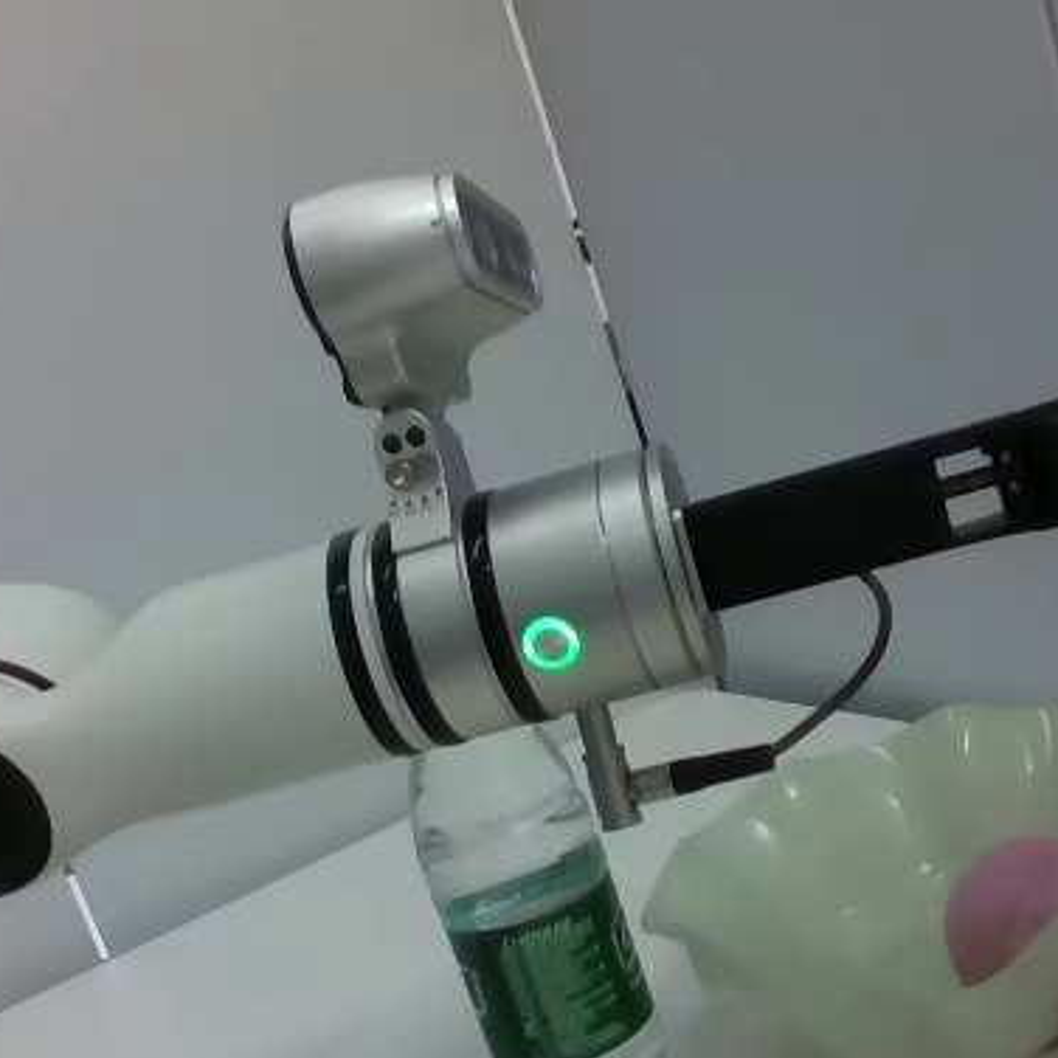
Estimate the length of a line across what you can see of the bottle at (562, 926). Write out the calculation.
Real span ≈ 5.6 cm
Edges: (459, 961), (619, 908)
Span in the image = √((619 - 459)² + (961 - 908)²) = 169 px
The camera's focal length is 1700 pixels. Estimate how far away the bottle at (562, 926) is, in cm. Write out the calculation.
Depth = focal length × real span / span in the image = 1700 × 5.6 / 169 = 56.3 cm
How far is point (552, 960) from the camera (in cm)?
55.0
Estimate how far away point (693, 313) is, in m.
0.909
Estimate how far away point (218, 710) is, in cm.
42.2
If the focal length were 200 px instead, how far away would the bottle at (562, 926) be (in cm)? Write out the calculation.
Depth = focal length × real span / span in the image = 200 × 5.6 / 169 = 6.6 cm
